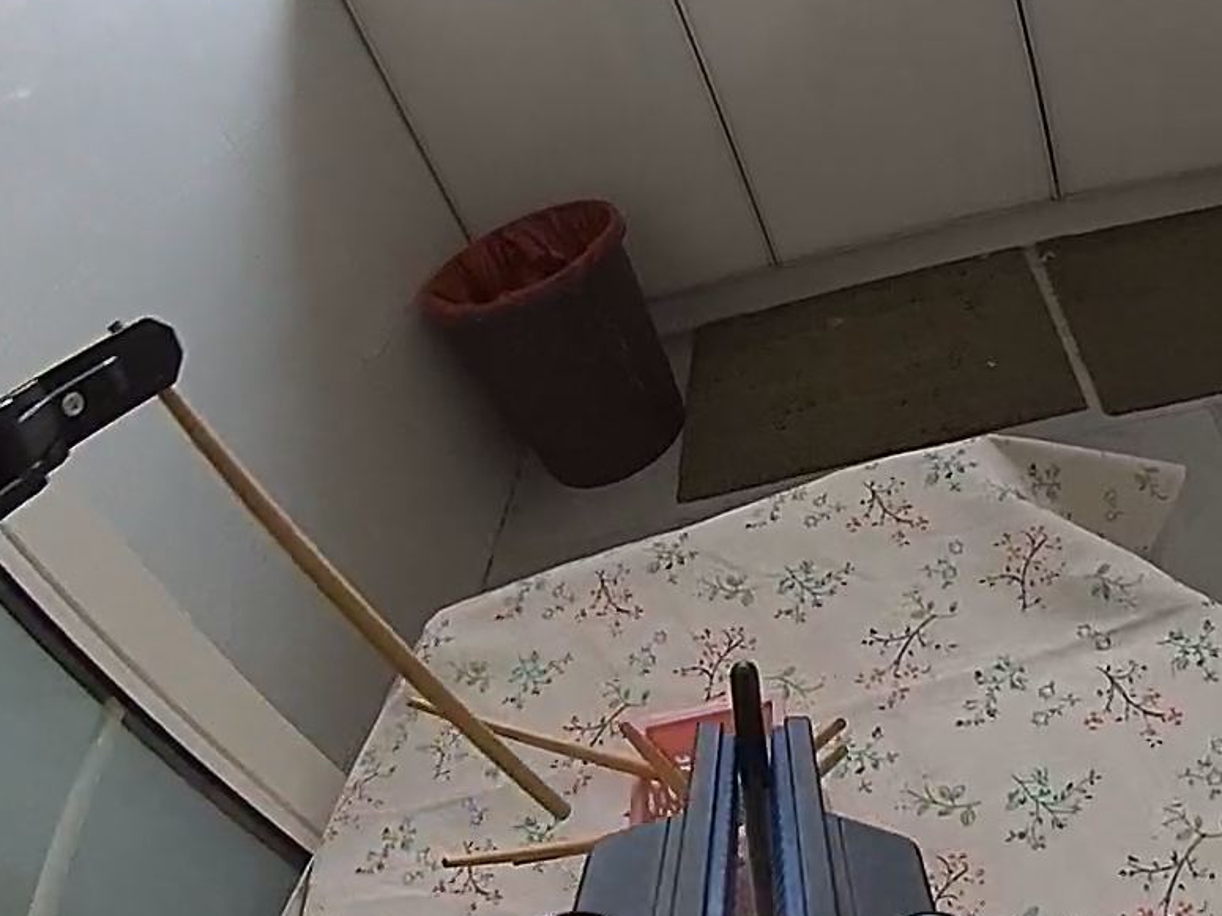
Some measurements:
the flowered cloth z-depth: 0.542 metres
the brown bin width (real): 0.231 metres
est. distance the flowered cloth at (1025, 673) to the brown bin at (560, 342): 0.731 metres
